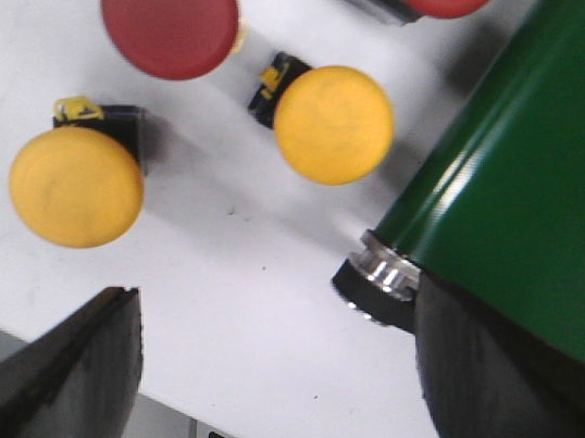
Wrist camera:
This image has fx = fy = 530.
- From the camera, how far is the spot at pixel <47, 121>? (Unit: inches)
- around 8.6in
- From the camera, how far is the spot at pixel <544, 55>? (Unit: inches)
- around 6.9in
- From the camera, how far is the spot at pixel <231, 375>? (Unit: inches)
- around 10.9in
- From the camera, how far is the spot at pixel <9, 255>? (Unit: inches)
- around 9.3in
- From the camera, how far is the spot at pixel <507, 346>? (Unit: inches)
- around 3.5in
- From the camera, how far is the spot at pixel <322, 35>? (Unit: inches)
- around 9.0in
